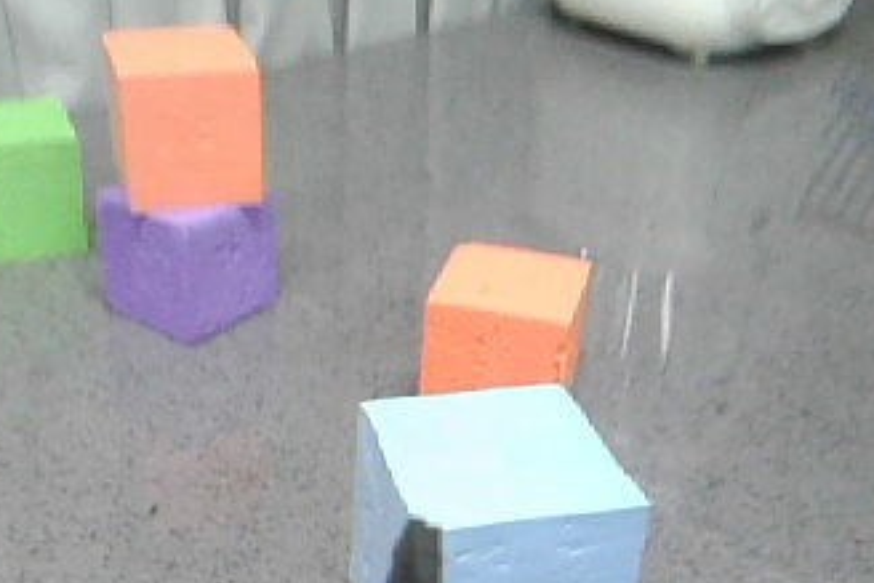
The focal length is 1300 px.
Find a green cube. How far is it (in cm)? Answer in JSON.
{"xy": [9, 147], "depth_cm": 63.6}
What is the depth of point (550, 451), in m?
0.33
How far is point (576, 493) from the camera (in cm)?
31.4
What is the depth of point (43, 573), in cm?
46.5
